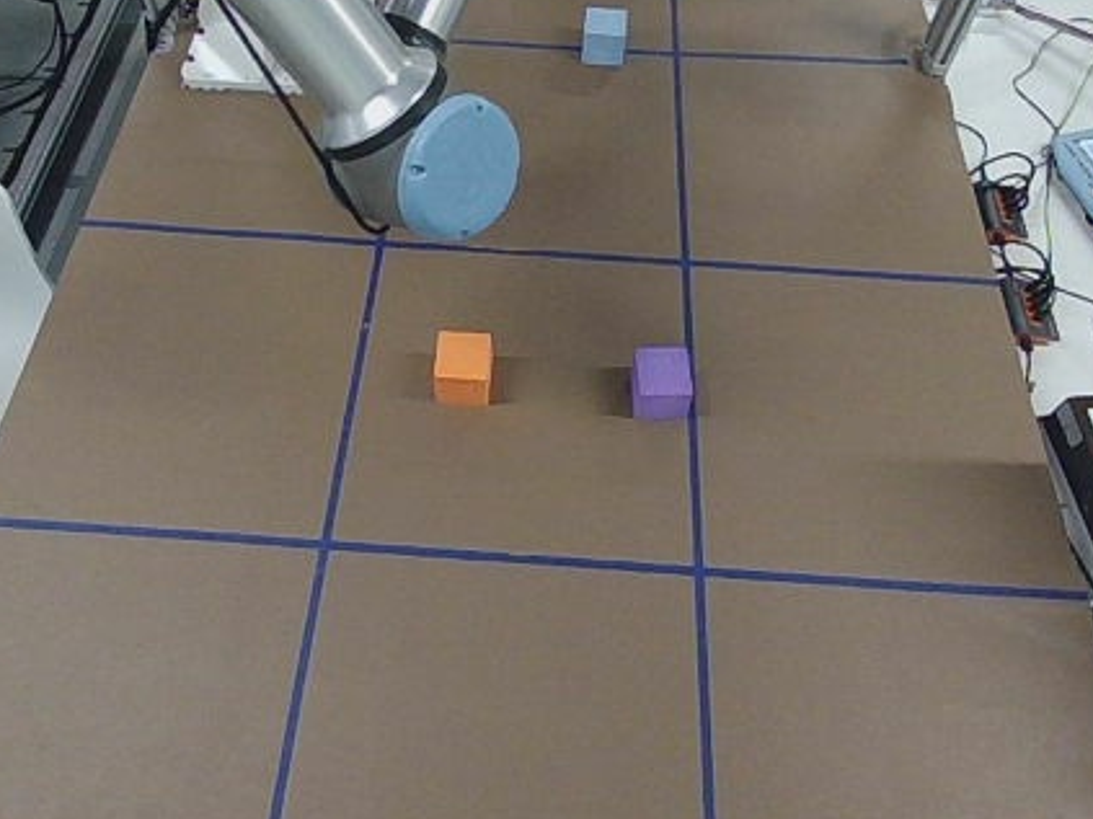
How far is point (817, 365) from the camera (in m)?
1.15
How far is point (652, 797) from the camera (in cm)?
88.3
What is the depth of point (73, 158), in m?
2.43
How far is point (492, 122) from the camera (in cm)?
76.7
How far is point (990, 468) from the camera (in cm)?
106.7
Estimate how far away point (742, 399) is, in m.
1.12
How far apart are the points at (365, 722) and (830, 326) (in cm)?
69.7
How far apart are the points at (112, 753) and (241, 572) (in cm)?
19.6
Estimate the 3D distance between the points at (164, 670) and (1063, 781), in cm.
86.4
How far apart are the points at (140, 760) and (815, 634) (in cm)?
66.6
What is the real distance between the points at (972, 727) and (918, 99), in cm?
85.9
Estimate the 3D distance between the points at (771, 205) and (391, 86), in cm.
71.5
